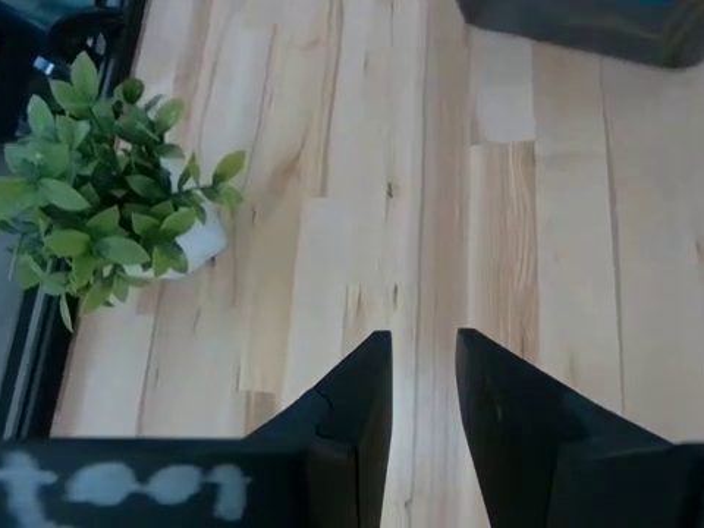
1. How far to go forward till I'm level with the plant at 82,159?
Approx. 179 mm.
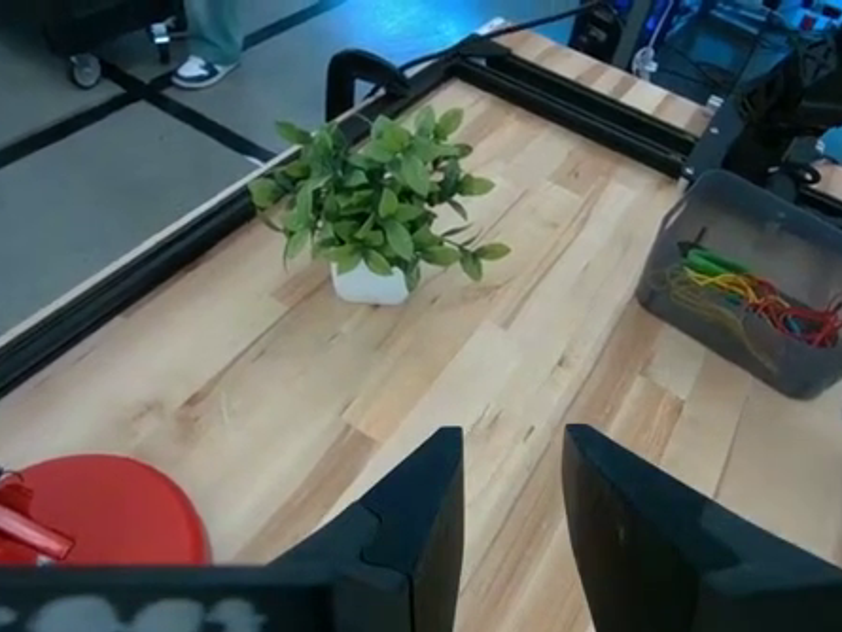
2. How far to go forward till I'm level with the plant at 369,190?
Approx. 312 mm.
